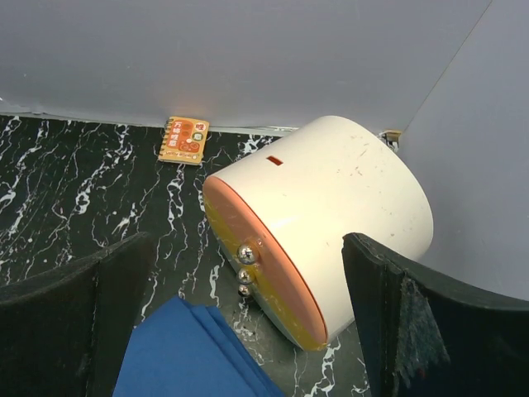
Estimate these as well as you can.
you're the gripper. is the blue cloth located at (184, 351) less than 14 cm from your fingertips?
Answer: No.
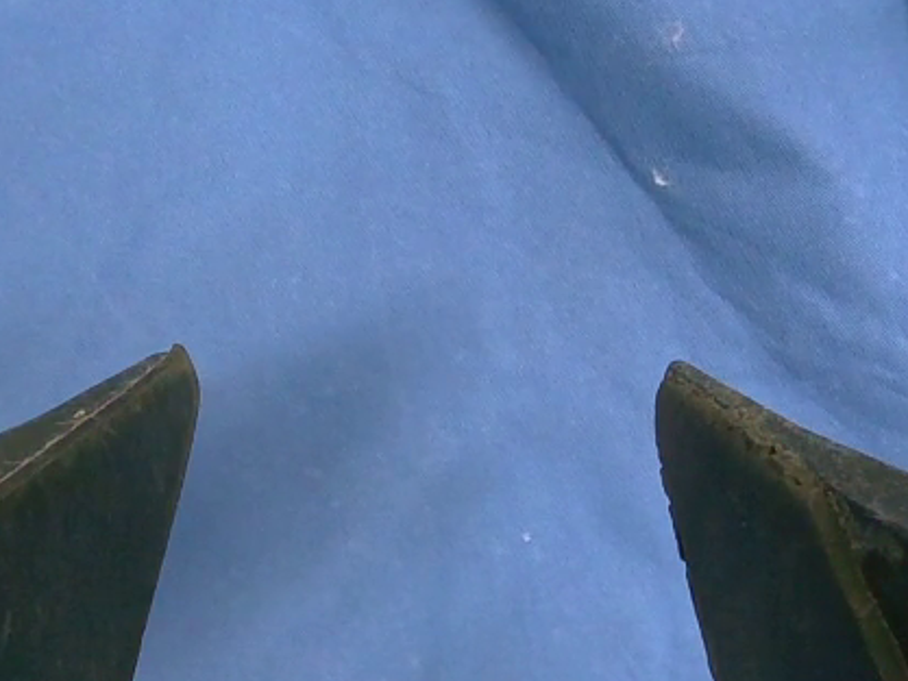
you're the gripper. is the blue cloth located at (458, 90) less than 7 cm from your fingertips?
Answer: No.
